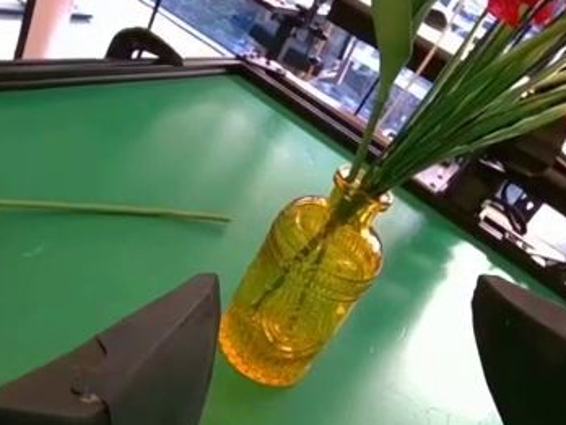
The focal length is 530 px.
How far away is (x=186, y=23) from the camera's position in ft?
11.747

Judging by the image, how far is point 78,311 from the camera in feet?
1.008

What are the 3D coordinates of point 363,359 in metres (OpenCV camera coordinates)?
(0.060, 0.109, 0.394)

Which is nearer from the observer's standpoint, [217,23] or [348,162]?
[348,162]

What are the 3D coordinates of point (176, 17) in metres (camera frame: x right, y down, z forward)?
(-0.732, -1.341, 3.602)

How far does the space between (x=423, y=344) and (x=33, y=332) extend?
30.5cm

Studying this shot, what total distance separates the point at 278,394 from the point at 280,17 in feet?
6.412

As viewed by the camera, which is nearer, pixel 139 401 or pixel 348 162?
pixel 139 401

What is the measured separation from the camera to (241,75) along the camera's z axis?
79.2 cm

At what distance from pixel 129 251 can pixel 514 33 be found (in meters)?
0.276

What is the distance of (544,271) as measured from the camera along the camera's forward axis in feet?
2.182

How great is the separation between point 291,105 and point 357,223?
1.695ft

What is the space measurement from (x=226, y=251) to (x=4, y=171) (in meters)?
0.173

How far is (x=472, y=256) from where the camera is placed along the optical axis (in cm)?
65.1

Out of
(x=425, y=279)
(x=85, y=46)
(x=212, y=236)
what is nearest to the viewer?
(x=212, y=236)

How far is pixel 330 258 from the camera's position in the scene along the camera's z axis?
27.8 cm

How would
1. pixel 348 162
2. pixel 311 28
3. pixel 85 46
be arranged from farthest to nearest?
pixel 85 46 > pixel 311 28 > pixel 348 162

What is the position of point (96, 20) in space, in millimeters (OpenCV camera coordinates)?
(-1210, -1247, 3399)

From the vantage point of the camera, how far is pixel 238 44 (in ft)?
11.330

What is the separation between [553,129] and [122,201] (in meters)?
0.473

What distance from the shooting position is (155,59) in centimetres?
63.9

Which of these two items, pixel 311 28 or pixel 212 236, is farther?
pixel 311 28

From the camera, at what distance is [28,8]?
2.204 metres
